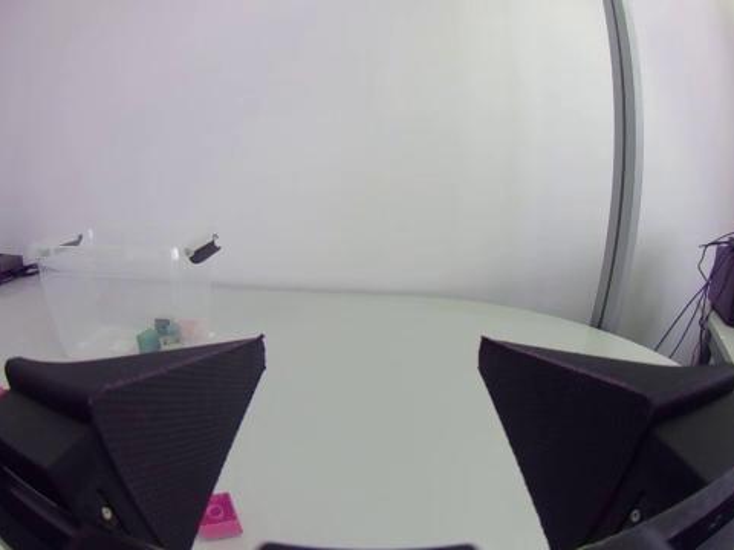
By what amount is the surface at <306, 38> deeper than the surface at <269, 459>? Measure in meters. 0.367m.
Find the distance between the surface at <540, 251> and the surface at <560, 420>. Measure in meters. That's roughly 0.853m.
Has the surface at <355, 278> got more than 1.2m of space between it and the camera? (Y/N) N
Work out which of the surface at <540, 251> and the surface at <560, 420> is closer to the camera. It's the surface at <560, 420>.
What distance separates the surface at <190, 43> from the camera? Measure in meters. The depth is 0.643m.
How far away from the viewer does the surface at <410, 511> sit? Measure in meters. I'd say 0.242m.
